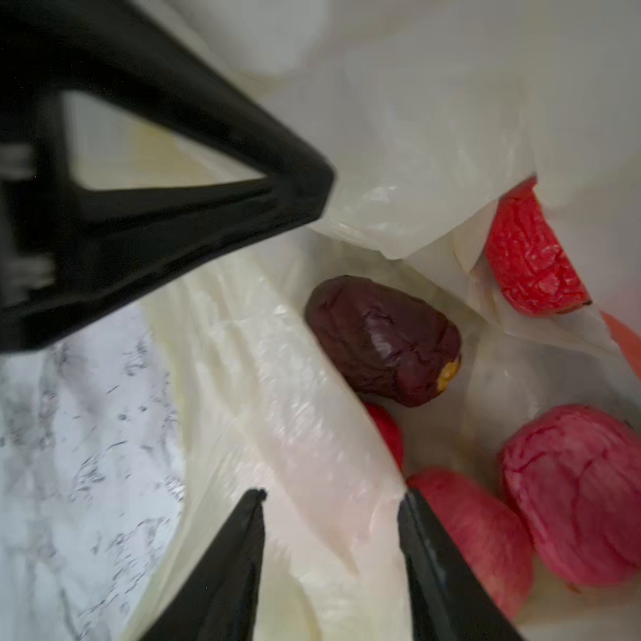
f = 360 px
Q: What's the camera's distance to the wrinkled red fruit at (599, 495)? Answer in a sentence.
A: Measured from the camera, the wrinkled red fruit at (599, 495) is 13.8 cm away.
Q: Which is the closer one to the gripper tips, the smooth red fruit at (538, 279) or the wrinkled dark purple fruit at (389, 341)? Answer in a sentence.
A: Given the smooth red fruit at (538, 279) and the wrinkled dark purple fruit at (389, 341), the closer one to the gripper is the wrinkled dark purple fruit.
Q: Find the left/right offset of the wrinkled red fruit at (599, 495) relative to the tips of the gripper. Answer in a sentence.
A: Lining my fingers up with the wrinkled red fruit at (599, 495) takes a sideways move of 10.1 cm to the right.
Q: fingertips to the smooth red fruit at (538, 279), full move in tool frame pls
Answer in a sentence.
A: In the end effector's own frame, reaching the smooth red fruit at (538, 279) takes a move of 9.5 cm to the right, 2.6 cm up and 9.7 cm forward.
